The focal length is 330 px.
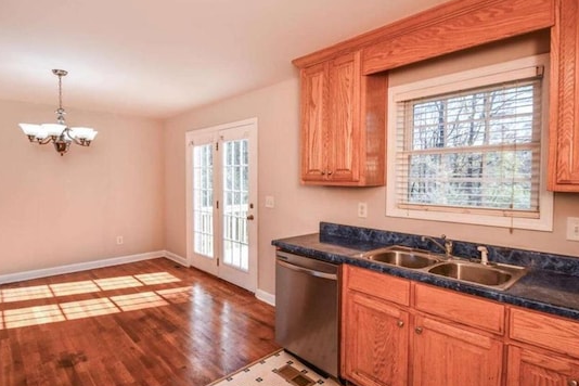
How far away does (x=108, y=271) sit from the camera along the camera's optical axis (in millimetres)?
4927

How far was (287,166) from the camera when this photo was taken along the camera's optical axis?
347cm

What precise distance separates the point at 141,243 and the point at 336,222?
3924 millimetres

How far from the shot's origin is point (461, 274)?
6.75 ft

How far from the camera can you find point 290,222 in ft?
11.5

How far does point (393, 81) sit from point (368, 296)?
1.61 meters

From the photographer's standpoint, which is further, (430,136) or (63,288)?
(63,288)

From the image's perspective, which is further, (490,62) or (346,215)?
(346,215)

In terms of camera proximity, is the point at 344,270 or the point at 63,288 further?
the point at 63,288

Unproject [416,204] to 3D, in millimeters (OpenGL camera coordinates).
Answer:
(952, -82, -2468)

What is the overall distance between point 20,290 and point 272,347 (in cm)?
348

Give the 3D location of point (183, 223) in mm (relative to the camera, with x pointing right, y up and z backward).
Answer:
(-1680, -486, -5260)

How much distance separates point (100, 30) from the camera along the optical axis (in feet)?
7.32

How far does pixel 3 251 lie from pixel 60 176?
3.81 ft

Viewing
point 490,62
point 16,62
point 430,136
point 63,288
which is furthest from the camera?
point 63,288

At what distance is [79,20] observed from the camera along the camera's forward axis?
6.82 ft

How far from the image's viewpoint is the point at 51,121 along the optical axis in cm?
460

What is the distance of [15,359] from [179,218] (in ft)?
9.52

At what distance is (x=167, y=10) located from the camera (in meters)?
1.96

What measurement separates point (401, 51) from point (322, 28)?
0.56 meters

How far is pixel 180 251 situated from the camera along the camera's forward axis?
5385 millimetres

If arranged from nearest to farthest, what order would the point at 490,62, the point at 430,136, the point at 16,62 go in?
the point at 490,62 < the point at 430,136 < the point at 16,62

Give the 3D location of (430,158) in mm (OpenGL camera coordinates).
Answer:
(1038, 253, -2406)
